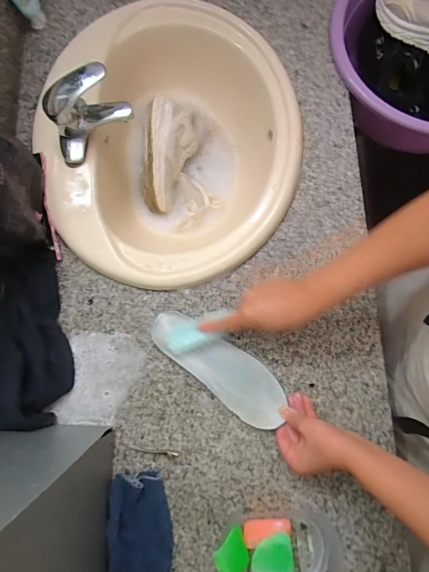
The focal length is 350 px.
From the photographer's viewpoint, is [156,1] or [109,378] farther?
[156,1]

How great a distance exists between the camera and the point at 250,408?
20.47 inches

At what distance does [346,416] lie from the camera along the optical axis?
20.70 inches

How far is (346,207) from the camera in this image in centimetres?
57.1

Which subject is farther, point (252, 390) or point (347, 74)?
point (347, 74)

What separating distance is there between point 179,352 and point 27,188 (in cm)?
33.8

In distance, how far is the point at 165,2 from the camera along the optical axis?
62.1 centimetres

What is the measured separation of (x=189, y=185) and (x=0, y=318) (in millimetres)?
403

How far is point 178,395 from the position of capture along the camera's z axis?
53.6 centimetres

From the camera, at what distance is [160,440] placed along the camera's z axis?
0.527 m

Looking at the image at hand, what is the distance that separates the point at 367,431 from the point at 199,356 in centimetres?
27.1

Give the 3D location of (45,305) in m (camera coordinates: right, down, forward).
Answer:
(-0.261, 0.029, 0.542)

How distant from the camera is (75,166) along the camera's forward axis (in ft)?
1.885

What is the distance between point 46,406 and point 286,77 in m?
0.677

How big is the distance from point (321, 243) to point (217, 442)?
0.348 m

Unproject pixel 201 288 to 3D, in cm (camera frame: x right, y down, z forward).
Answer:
(-2.0, 0.3, 55.7)

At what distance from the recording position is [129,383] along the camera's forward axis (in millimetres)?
538

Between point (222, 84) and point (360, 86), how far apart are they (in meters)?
0.261

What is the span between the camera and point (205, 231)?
65.4 centimetres

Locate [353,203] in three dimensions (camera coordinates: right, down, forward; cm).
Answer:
(23.4, -14.0, 57.2)

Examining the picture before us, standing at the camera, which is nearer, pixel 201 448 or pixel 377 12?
pixel 201 448
